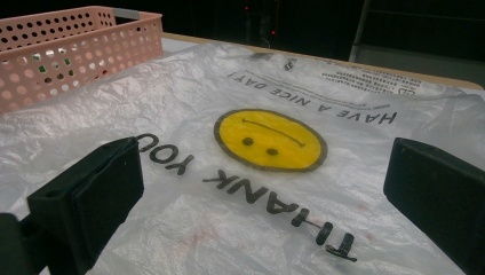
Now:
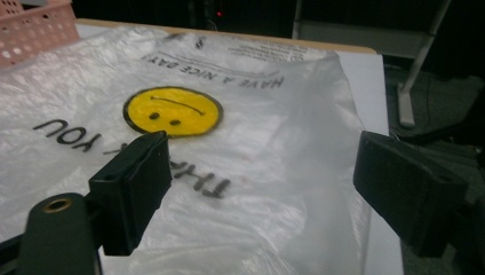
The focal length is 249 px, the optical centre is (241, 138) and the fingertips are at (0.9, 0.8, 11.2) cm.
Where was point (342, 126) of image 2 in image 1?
out of view
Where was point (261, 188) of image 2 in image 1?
[396, 253]
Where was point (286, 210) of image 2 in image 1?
out of view
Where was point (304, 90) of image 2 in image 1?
[431, 131]
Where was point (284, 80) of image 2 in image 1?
[397, 116]
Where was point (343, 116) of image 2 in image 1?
out of view
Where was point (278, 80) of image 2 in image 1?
[389, 115]
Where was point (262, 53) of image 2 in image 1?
[363, 82]
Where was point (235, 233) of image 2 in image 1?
out of view
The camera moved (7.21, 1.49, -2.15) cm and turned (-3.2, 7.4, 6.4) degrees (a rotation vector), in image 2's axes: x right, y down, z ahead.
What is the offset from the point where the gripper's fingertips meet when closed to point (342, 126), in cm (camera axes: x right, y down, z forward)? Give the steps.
Match in image 1: out of view, so can't triangulate
Depth ≈ 22.8 cm
Right of the camera = (x - centre x) × depth / focal length = (342 - 241) × 22.8 / 249 = 9.2 cm
Down from the camera = (y - centre y) × depth / focal length = (126 - 138) × 22.8 / 249 = -1.1 cm
Offset = (right, down, depth) - fingertips = (9.2, -1.1, 22.8) - (0.9, 0.8, 11.2) = (8.3, -1.9, 11.6) cm
Is that point where the fingertips would close? no
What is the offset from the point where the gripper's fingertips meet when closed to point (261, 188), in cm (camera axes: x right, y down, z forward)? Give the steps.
Match in image 1: (396, 253)
Lens distortion: small
Without the rotation = (396, 253) rotated by (3.2, -7.4, -6.4) degrees = (362, 215)
Shift in x = 362 - 261 = 101 px
Pixels from centre = 362 - 241 = 121 px
Depth = (focal length × move right - pixels from centre × move ahead) / shift = (249 × 7.21 - 121 × (-2.15)) / 101 = (1795.29 - (-260.15)) / 101 = 2055.44 / 101 = 20.4 cm
Right of the camera = (x - centre x) × depth / focal length = (261 - 241) × 20.4 / 249 = 1.6 cm
Down from the camera = (y - centre y) × depth / focal length = (188 - 138) × 20.4 / 249 = 4.1 cm
Offset = (right, down, depth) - fingertips = (1.6, 4.1, 20.4) - (0.9, 0.8, 11.2) = (0.7, 3.3, 9.2) cm
Is that point where the fingertips would close? no
